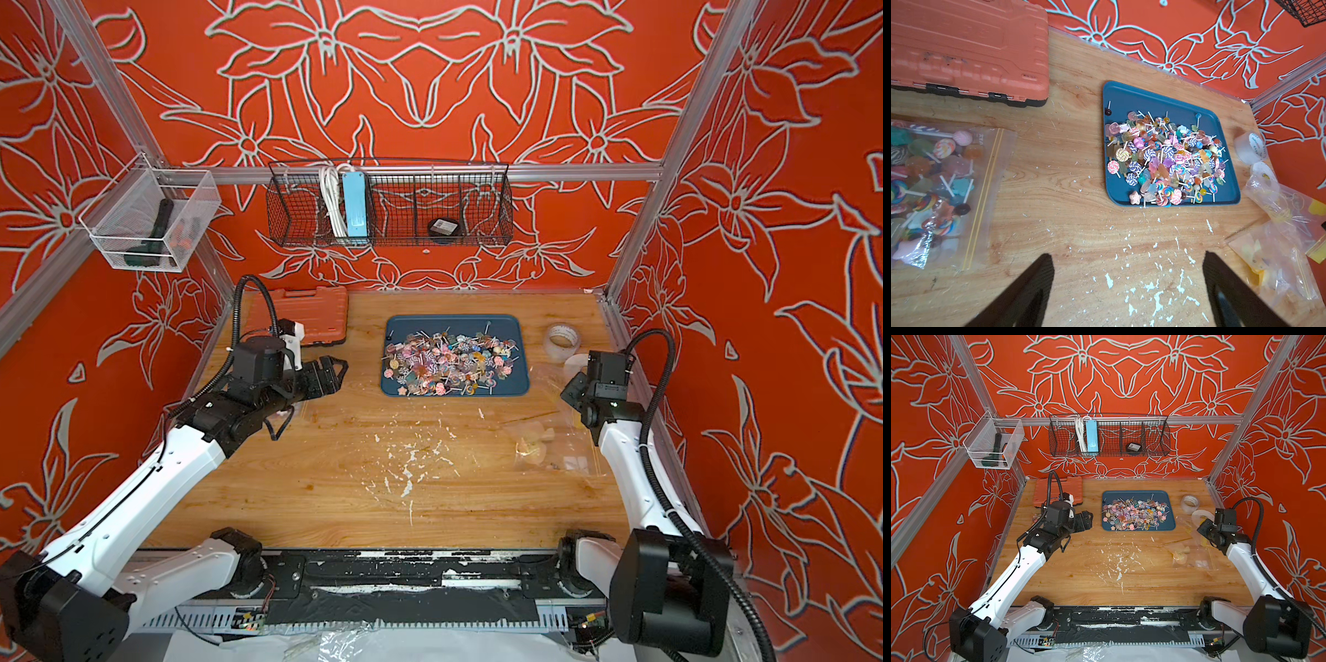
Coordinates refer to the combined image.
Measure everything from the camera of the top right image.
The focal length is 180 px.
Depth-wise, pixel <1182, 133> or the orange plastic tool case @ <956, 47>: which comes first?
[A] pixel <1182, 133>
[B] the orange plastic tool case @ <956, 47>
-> B
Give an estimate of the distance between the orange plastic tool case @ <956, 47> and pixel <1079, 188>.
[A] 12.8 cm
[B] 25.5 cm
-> B
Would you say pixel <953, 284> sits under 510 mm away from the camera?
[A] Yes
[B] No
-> A
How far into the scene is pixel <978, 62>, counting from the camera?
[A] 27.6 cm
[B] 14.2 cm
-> A
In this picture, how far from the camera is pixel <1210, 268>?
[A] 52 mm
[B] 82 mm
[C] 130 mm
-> B
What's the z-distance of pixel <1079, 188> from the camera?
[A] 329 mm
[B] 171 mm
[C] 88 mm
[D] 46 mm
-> A
